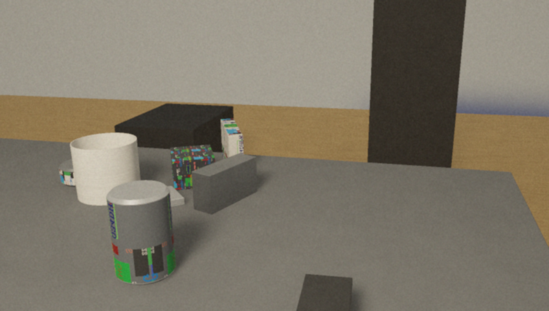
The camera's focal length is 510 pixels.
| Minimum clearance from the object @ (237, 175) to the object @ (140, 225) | 14.7 cm |
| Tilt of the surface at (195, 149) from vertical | 90 degrees |
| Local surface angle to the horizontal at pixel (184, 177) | 90 degrees |
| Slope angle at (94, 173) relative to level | 90 degrees |
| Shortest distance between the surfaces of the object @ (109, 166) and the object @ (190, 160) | 5.7 cm |
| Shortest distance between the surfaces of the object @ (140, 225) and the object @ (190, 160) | 24.6 cm |
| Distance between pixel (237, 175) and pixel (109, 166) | 21.1 cm |
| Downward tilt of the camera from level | 17 degrees |
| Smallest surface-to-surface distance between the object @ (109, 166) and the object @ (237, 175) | 12.3 cm |
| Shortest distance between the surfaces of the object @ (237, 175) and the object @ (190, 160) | 4.0 cm |
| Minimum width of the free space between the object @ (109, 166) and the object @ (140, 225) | 21.0 cm |
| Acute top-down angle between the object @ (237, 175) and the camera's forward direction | 36 degrees |
